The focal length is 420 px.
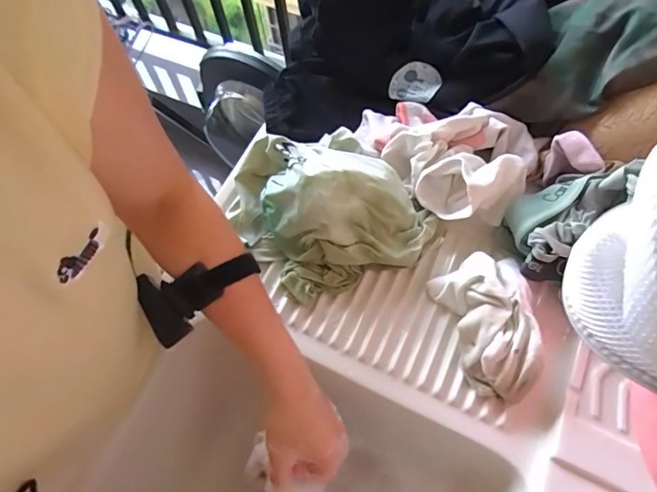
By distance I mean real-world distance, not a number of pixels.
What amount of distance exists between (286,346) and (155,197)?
172mm

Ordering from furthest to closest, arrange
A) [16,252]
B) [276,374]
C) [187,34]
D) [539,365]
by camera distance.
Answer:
1. [187,34]
2. [539,365]
3. [276,374]
4. [16,252]

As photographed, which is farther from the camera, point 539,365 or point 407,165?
point 407,165

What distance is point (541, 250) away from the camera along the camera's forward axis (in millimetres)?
421

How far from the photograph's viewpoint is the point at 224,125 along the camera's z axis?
1315mm

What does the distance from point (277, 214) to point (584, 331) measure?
0.307 m

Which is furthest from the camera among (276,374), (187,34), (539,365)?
(187,34)

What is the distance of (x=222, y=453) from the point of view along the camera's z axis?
54.2cm

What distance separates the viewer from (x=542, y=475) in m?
0.398

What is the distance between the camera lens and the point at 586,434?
401 mm

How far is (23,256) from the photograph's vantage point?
211mm

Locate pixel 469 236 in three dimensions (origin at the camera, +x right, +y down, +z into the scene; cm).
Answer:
(17.1, -1.1, 51.2)

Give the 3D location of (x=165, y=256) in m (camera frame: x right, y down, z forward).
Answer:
(-0.145, 0.009, 0.377)

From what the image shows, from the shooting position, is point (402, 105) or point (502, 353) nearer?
point (502, 353)

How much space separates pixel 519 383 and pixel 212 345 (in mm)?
371

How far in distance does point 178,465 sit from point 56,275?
1.301 feet

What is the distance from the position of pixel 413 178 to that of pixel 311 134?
140 mm

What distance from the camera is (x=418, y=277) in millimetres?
495

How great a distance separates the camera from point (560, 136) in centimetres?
45.9

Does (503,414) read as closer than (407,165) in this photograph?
Yes

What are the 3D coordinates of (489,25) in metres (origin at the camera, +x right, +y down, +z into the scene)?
(0.183, -0.251, 0.484)

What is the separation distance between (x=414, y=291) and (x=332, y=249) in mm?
115

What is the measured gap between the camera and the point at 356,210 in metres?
0.458
